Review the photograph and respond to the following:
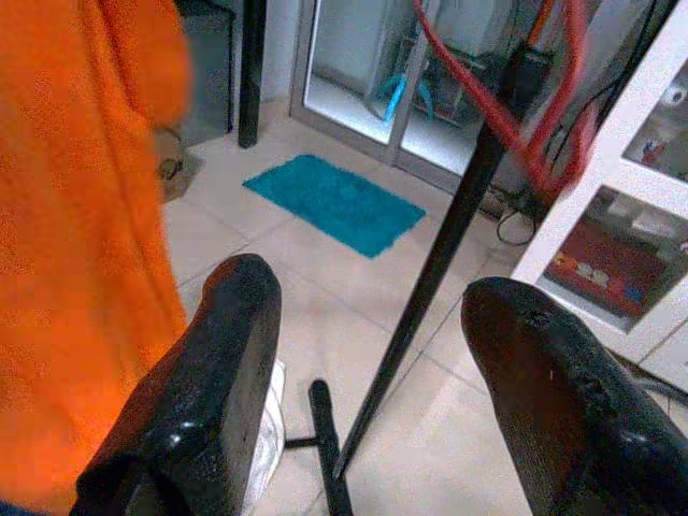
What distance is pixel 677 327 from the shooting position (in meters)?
0.926

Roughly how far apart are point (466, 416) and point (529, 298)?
2.892 feet

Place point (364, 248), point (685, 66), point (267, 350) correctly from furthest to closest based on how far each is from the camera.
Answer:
point (364, 248)
point (685, 66)
point (267, 350)

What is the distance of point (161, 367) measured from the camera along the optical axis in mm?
64

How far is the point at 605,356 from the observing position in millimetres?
68

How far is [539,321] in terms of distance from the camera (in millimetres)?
76

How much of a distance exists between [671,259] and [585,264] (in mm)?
159

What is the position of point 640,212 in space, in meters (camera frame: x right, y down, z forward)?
(0.614, -0.092, 0.892)

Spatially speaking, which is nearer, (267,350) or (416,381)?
(267,350)

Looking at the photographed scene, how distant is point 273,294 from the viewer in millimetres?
92

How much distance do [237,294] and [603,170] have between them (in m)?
0.984

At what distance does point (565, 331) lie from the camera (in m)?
0.070

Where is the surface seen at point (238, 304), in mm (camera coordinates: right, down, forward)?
(-19, 9, 79)

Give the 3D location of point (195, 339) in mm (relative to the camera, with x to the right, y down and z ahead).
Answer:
(-23, 13, 68)

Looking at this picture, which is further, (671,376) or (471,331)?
(671,376)

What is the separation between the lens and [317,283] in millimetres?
1076

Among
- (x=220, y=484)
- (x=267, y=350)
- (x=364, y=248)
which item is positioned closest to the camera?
(x=220, y=484)

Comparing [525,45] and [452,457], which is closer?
[525,45]

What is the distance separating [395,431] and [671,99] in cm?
79.9

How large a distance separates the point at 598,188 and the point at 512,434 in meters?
0.973

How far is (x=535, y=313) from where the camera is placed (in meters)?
0.079

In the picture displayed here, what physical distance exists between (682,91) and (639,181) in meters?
0.168

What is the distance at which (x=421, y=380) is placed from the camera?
92.9 cm
